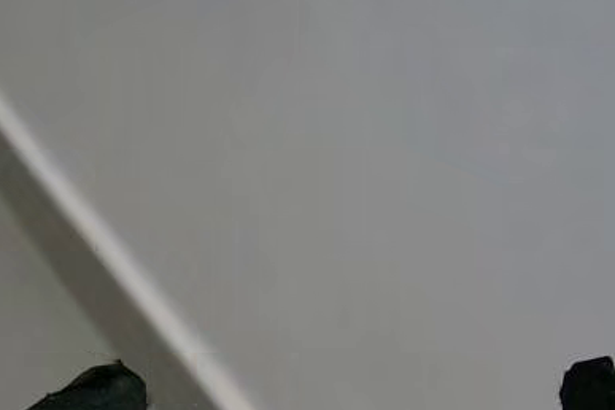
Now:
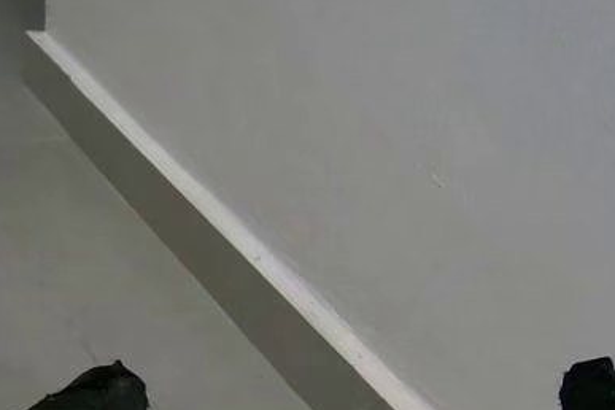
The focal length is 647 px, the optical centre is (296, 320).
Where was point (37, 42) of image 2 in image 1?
out of view
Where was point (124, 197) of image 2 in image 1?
[18, 222]
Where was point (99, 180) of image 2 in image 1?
out of view
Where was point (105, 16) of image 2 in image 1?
[17, 36]
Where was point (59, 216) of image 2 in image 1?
out of view
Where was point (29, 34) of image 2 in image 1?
out of view
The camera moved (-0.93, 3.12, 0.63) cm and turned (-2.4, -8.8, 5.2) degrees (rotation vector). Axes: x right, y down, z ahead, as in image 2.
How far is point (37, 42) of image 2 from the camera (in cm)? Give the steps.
Match in image 1: out of view, so can't triangulate
Estimated depth ≈ 98.2 cm
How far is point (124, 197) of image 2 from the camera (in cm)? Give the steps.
Match in image 1: (18, 222)
Lens distortion: small
With the camera's turn undone = (18, 222) rotated by (2.4, 8.8, -5.2) degrees = (119, 220)
Shift in y = 220 - 197 = 23 px
Pixels from centre = 220 - 320 = -100 px
Depth = (focal length · move down - pixels from centre · move ahead) / shift = (647 · 3.12 - (-100) · 0.63) / 23 = (2018.64 - (-63)) / 23 = 2081.64 / 23 = 90.5 cm
